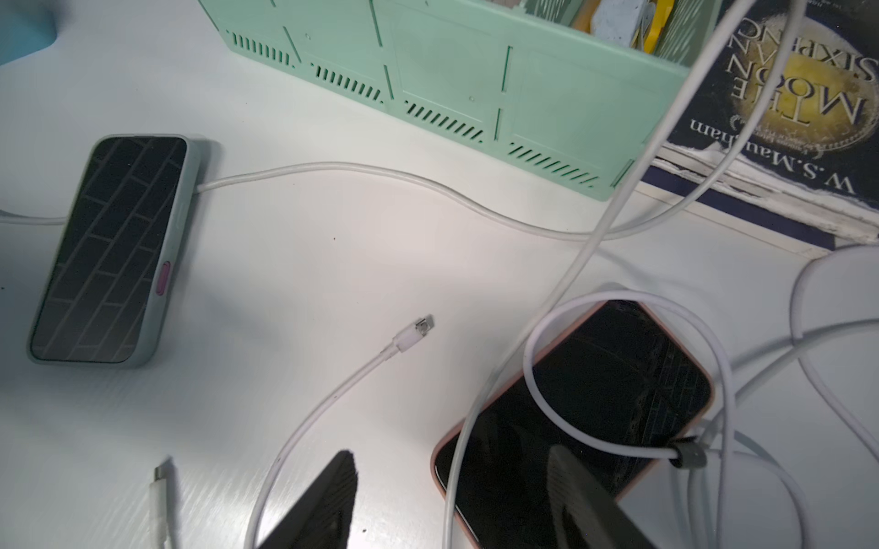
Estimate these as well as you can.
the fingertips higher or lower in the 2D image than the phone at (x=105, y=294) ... lower
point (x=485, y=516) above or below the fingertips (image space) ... below
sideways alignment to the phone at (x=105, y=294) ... left 21.5 cm
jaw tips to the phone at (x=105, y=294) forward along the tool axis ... 10.7 cm
